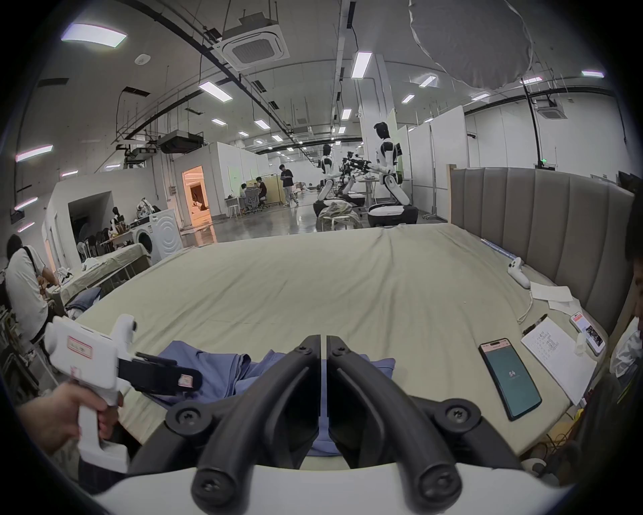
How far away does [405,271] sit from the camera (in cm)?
56.6

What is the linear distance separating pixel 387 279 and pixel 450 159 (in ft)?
9.56

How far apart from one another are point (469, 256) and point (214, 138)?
9.83m

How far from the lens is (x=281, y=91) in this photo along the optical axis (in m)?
5.77

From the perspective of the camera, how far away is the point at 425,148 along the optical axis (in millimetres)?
2912

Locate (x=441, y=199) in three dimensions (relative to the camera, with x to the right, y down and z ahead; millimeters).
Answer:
(2088, -1009, 2811)

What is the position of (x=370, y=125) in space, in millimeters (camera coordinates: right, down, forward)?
(1562, -4233, 5040)

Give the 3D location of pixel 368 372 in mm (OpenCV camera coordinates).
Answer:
(20, 50, 72)

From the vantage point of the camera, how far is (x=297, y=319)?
41.7cm

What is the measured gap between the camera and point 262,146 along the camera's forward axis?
285.20 inches

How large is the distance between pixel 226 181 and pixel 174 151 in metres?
2.53

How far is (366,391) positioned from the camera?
0.210ft

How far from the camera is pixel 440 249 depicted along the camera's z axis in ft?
2.26

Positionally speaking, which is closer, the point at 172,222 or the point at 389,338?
the point at 389,338

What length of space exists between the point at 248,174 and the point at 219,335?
27.969 ft

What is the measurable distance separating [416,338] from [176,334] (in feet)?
1.81

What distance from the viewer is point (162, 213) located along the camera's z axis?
217.6cm

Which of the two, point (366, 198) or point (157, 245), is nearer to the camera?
point (157, 245)

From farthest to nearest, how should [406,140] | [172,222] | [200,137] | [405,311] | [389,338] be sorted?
[200,137] → [406,140] → [172,222] → [405,311] → [389,338]

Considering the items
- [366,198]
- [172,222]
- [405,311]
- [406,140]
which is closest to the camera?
[405,311]

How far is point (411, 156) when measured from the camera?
3608 millimetres

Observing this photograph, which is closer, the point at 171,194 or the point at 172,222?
the point at 172,222

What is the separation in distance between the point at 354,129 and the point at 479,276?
8782 mm
